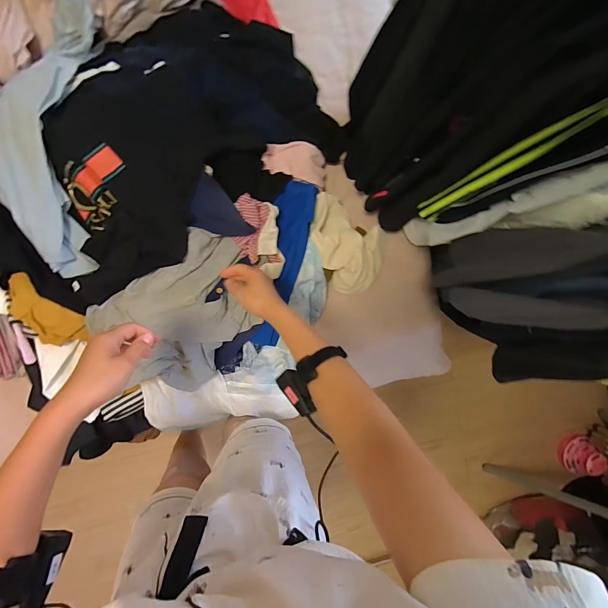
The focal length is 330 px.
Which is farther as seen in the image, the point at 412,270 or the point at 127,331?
the point at 412,270

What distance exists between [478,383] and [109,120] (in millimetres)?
1609

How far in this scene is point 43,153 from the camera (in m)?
0.589

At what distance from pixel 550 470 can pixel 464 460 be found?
0.460 meters

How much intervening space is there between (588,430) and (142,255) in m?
2.075

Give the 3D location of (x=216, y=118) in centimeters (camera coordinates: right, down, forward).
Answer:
(-17.1, -36.2, 64.5)

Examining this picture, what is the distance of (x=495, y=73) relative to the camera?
0.416 metres

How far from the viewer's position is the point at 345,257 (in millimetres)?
783

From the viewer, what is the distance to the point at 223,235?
665mm

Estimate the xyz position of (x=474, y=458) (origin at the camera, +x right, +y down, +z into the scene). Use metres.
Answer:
(0.789, 0.715, 1.530)

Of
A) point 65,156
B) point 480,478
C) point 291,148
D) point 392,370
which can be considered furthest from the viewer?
point 480,478

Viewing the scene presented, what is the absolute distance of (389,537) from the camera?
27.5 centimetres

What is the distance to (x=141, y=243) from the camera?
2.059 ft

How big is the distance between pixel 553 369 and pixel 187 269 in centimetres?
65.2

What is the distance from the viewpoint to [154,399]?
2.580ft

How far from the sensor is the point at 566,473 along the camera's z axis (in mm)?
1572

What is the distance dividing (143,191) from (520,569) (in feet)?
2.269

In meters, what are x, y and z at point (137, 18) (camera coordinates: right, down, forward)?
(-0.358, -0.612, 0.710)

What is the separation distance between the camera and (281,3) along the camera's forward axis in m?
0.802

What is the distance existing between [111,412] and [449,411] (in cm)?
134.9

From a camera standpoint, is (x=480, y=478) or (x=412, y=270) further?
(x=480, y=478)

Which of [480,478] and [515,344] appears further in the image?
[480,478]

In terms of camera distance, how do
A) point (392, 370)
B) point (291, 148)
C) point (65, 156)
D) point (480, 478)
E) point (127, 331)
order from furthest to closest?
1. point (480, 478)
2. point (392, 370)
3. point (291, 148)
4. point (65, 156)
5. point (127, 331)
